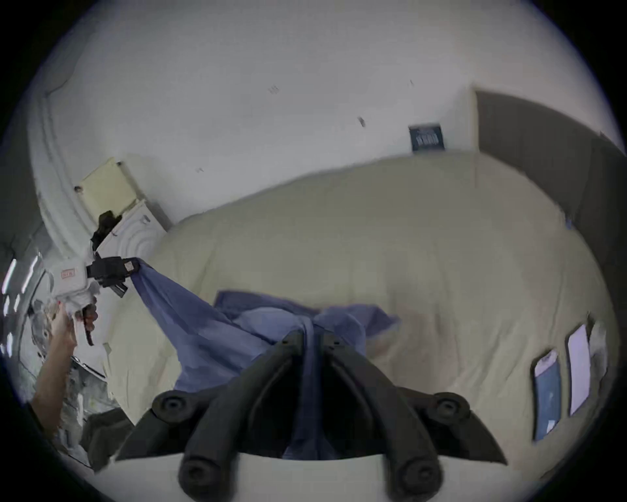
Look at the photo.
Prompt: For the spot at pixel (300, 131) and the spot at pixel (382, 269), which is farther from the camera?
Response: The spot at pixel (300, 131)

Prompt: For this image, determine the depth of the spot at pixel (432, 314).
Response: Around 25.0 cm

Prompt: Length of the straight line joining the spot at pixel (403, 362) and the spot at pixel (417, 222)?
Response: Around 31.4 cm

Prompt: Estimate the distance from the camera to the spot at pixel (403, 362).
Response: Around 21.9 cm

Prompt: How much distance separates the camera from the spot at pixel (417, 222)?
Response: Around 39.7 cm

